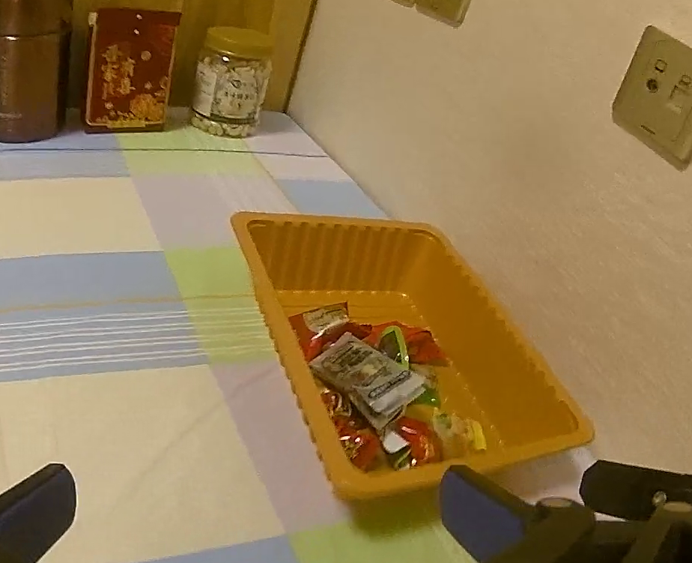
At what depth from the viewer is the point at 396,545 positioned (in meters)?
0.326

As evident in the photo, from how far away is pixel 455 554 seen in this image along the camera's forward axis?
33.3 centimetres

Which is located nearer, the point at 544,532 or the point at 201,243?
the point at 544,532

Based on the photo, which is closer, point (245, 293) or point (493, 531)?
point (493, 531)

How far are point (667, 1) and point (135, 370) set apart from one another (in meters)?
0.513

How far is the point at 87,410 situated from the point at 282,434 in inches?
5.27

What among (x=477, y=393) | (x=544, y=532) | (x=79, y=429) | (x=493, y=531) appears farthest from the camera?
(x=477, y=393)

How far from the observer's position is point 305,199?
0.659 metres

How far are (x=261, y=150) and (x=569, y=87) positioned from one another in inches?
16.50

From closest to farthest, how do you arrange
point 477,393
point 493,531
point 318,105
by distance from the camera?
point 493,531 < point 477,393 < point 318,105

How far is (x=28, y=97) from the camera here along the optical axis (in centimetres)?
56.5

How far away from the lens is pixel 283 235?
0.477 metres

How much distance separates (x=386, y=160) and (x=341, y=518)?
0.472 meters

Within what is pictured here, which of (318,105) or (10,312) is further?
(318,105)

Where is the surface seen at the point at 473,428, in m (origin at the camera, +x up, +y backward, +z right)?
(-0.111, -0.419, 0.102)

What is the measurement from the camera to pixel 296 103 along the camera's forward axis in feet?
2.820

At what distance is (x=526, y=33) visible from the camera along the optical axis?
49.3 centimetres

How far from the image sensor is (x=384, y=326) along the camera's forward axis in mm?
469

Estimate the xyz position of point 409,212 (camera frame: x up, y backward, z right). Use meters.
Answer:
(0.082, -0.662, 0.076)

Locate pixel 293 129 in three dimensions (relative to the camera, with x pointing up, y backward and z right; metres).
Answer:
(0.231, -0.827, -0.074)

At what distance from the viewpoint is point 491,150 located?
21.56 inches

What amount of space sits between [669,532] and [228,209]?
1.828 feet

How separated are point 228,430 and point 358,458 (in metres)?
0.089
